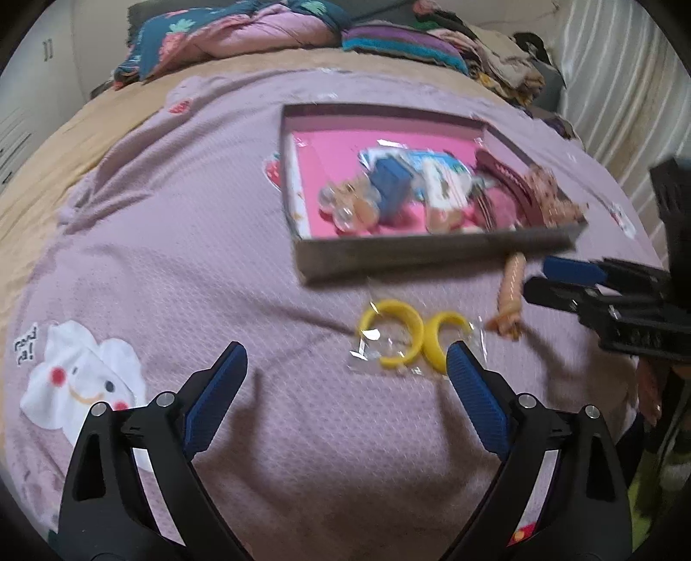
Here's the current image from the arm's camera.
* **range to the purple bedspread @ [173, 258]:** 15.5 centimetres
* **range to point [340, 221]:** 17.9 centimetres
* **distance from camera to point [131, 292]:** 14.1 centimetres
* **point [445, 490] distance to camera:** 9.7 centimetres
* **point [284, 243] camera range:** 18.1 centimetres
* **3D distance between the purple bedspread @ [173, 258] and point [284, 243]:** 8.1 centimetres
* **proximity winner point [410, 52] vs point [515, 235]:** Point [515, 235]
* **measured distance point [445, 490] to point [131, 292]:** 22.9 centimetres
